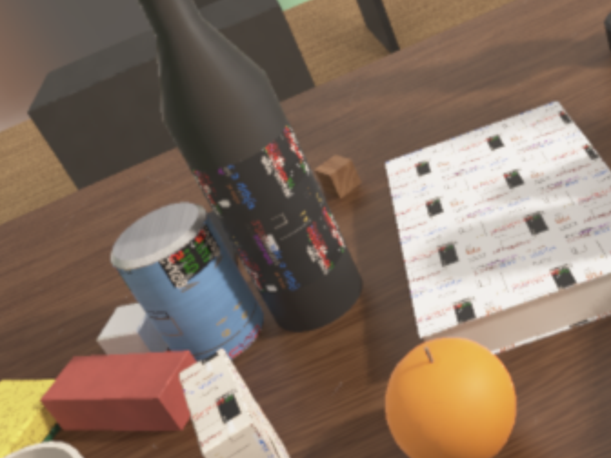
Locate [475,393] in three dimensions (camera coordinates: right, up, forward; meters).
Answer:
(0.087, -0.084, 0.381)

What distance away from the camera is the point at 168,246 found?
0.530 meters

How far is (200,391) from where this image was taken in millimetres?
419

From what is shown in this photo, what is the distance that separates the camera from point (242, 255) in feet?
1.805

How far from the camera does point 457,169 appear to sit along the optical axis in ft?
1.994

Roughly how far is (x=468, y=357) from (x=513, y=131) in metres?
0.287

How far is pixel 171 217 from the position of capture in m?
0.565

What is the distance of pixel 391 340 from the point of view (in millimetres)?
526

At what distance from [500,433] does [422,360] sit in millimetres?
55

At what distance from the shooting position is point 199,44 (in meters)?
0.475

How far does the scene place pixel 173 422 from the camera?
0.539 meters

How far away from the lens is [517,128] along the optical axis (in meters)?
0.623

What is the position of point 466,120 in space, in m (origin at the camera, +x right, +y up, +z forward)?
(0.164, 0.110, 0.743)

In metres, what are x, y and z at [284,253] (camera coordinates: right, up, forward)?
(-0.014, -0.017, 0.534)
